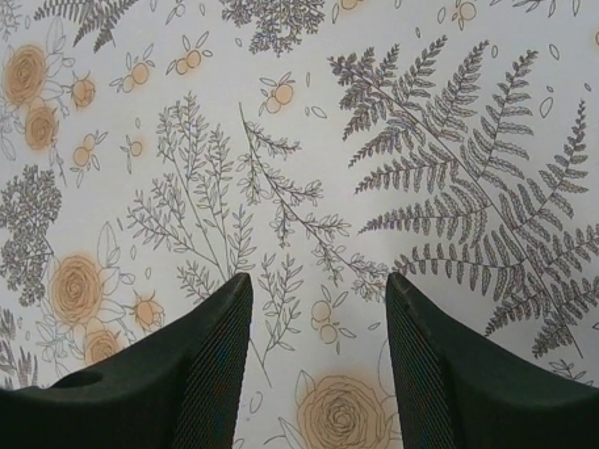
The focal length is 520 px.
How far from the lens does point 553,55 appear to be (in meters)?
0.198

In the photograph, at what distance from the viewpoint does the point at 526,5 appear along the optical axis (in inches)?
8.02

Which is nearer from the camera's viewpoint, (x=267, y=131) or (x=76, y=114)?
(x=267, y=131)

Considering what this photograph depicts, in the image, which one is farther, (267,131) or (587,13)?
(267,131)

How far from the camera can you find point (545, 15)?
0.200m

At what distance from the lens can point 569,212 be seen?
191 mm

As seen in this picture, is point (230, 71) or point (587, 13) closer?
point (587, 13)

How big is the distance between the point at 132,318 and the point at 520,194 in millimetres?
203

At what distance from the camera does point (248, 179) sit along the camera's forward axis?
255 mm

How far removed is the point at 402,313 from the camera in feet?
0.385

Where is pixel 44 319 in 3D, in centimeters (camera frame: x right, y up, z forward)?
(-15.0, -5.6, 30.9)

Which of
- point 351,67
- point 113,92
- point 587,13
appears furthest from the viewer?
point 113,92

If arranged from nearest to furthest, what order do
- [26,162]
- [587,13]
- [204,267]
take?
[587,13]
[204,267]
[26,162]

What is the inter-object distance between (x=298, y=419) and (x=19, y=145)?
246mm

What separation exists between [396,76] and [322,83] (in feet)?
0.116

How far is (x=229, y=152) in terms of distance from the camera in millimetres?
261

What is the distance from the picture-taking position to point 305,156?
0.794ft

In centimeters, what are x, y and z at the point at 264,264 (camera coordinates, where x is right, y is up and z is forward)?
(-1.6, -1.9, 24.6)

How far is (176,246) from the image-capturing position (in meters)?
0.270

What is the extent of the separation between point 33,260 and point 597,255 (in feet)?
0.987

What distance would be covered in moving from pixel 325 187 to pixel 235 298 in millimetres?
121

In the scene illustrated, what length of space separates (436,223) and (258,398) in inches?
4.54

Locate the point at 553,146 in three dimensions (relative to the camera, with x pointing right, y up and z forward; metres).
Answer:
(0.099, 0.030, 0.195)
